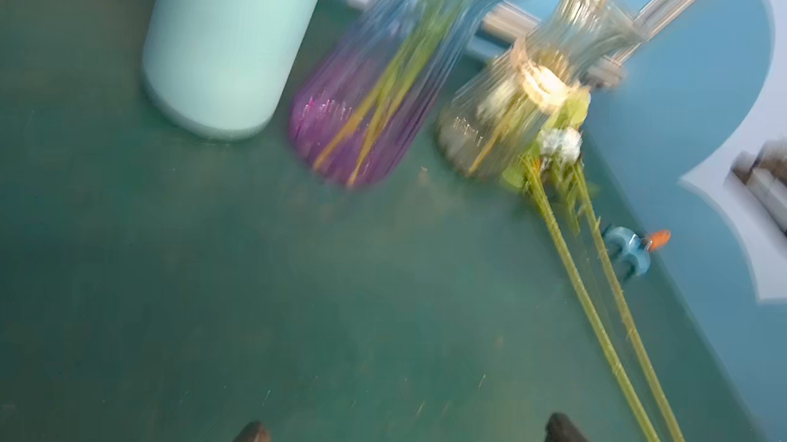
Tell me how far the end effector's fingertips are from the vase at pixel <363, 103>.
Answer: around 8.7in
